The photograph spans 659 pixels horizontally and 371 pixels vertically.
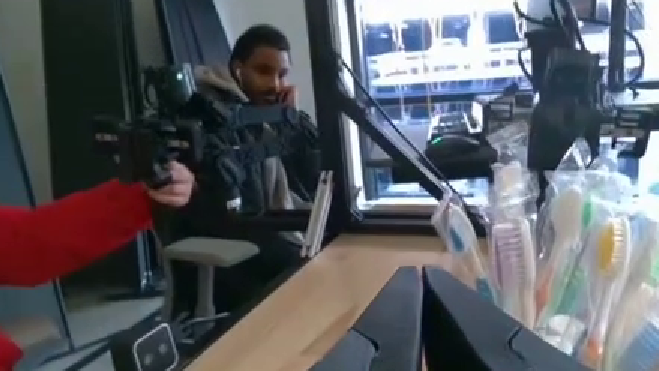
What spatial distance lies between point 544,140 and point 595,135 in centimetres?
6.2

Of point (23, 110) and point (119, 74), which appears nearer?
point (119, 74)

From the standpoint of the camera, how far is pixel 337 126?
77.7cm

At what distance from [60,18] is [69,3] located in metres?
0.073

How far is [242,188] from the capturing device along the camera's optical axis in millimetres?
950

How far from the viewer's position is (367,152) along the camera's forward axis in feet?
2.851

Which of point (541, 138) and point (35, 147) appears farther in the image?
point (35, 147)

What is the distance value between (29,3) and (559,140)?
7.899 feet

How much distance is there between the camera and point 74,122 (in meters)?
2.085

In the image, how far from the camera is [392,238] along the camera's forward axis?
75.5 cm

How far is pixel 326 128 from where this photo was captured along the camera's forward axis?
0.785m

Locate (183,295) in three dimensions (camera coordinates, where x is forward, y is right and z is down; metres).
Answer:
(1.208, -0.347, 0.265)

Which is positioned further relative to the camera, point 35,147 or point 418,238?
point 35,147

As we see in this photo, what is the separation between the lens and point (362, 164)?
0.860m

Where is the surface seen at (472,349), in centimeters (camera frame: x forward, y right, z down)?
(6.5, 2.0, 2.3)

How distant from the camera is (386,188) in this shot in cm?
93.6

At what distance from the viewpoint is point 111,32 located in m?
2.008

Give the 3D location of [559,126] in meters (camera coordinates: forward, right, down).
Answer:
(0.502, 0.247, -0.063)

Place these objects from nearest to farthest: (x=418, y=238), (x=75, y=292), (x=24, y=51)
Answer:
(x=418, y=238) → (x=24, y=51) → (x=75, y=292)

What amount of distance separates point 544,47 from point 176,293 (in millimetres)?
1006

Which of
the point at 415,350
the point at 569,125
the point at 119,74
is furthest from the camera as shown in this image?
the point at 119,74

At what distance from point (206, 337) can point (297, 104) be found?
3.722ft
